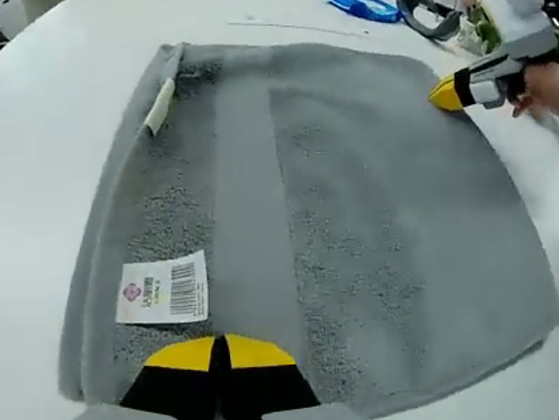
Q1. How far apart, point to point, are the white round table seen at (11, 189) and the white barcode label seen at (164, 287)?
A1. 15.4 cm.

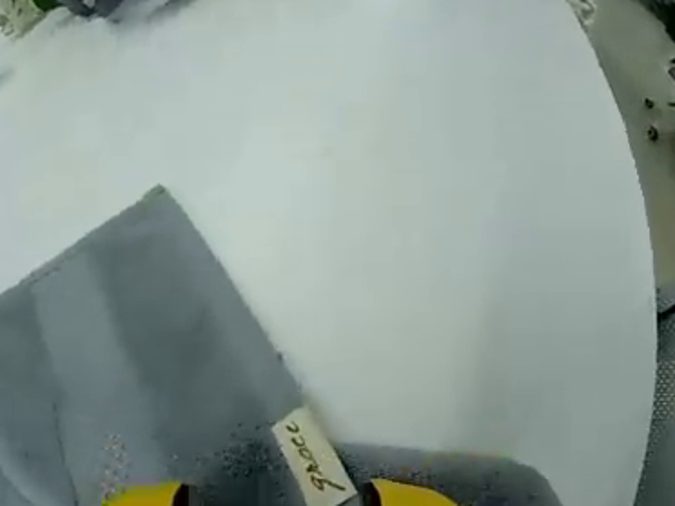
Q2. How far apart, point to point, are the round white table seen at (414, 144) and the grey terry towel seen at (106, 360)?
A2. 19.6 cm.

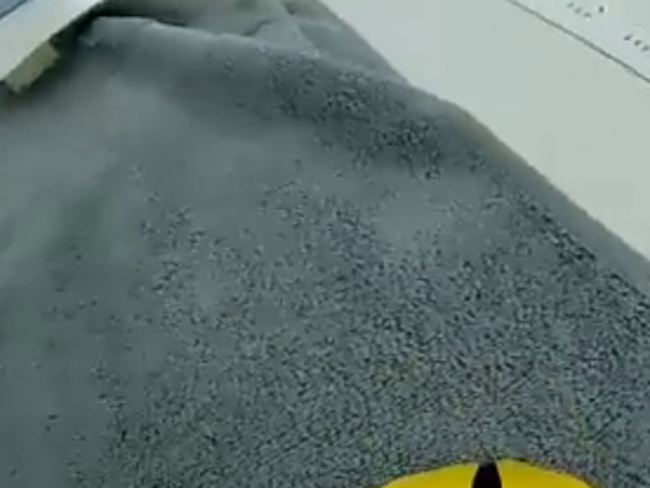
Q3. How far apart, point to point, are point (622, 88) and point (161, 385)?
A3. 22.3 cm.

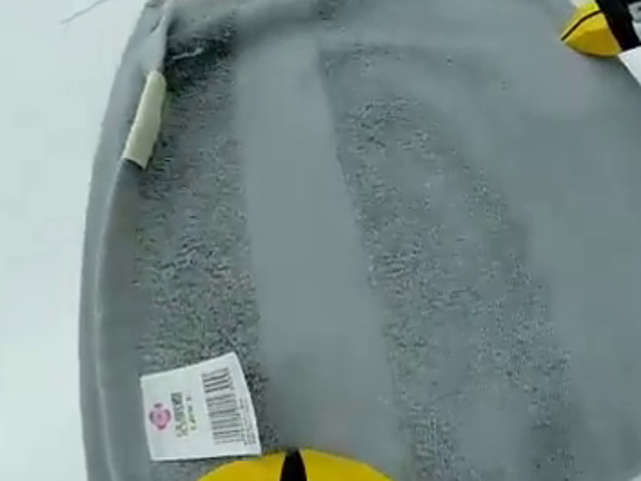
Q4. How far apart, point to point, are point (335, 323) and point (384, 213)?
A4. 4.2 cm.

